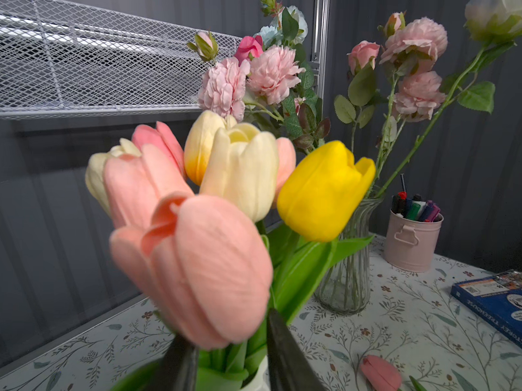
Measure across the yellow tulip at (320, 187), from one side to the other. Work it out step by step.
Actual size ≈ 3.2 cm
Opposite edges: (294, 170), (355, 209)
Size in pixels = √((355 − 294)² + (209 − 170)²) = 72 px
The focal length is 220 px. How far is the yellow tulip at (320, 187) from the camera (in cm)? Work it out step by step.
Depth = focal length × actual size / size in pixels = 220 × 3.2 / 72 = 9.8 cm
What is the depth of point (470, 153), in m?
0.501
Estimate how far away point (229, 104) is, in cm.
24.0
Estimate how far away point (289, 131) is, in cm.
30.5
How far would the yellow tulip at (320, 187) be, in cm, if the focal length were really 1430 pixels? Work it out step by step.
Depth = focal length × actual size / size in pixels = 1430 × 3.2 / 72 = 63.6 cm
